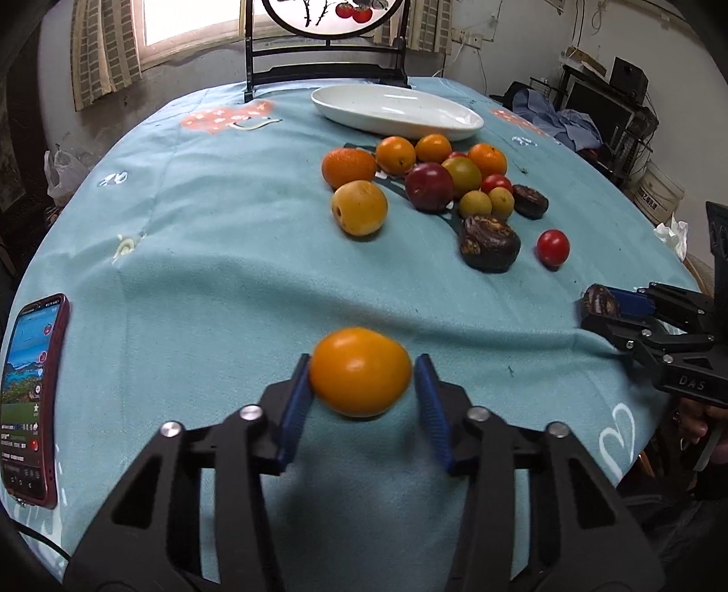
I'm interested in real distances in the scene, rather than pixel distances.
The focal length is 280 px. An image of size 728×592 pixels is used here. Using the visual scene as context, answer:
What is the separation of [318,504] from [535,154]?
48.3 centimetres

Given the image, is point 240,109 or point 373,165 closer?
point 373,165

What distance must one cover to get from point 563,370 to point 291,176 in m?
0.254

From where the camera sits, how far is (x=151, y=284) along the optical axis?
0.456 feet

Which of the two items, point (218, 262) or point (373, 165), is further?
point (373, 165)

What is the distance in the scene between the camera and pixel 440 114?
39.7 centimetres

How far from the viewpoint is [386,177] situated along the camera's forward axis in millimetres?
245

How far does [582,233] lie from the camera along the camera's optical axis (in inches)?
8.78

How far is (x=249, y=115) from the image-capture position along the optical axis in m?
0.346

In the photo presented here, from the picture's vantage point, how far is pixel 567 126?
844mm

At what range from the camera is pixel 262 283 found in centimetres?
14.1

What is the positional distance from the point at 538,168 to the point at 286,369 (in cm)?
39.6

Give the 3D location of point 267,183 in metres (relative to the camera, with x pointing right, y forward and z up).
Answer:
(-0.083, 0.221, 0.091)

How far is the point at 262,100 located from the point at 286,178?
0.296 metres

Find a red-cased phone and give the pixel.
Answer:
(31,400)

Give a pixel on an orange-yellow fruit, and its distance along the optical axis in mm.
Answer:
(360, 371), 95 mm

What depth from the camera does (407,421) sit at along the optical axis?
0.111 meters

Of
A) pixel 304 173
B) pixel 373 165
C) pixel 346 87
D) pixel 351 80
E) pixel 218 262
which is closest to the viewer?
pixel 218 262

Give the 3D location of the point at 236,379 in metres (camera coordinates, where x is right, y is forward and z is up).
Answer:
(-0.060, 0.118, -0.043)
